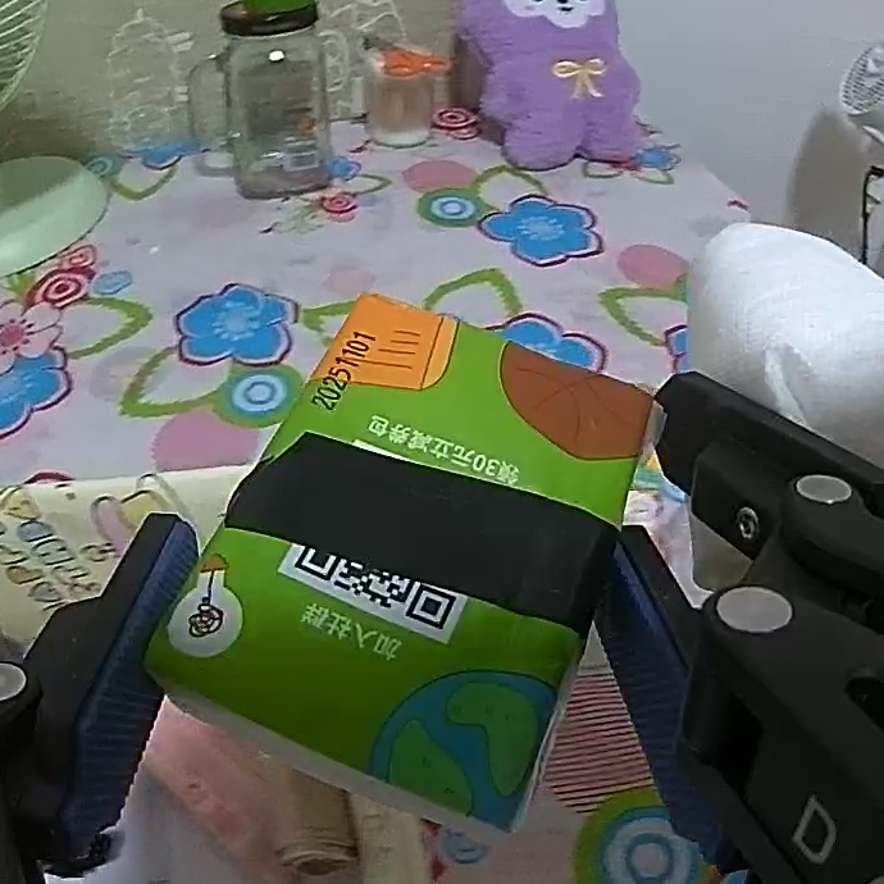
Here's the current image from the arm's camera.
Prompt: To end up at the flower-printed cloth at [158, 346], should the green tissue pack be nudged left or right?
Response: left

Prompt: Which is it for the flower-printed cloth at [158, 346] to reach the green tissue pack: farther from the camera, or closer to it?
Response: closer

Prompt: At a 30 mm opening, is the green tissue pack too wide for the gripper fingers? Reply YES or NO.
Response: YES.

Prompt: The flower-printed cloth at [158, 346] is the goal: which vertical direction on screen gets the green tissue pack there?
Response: up

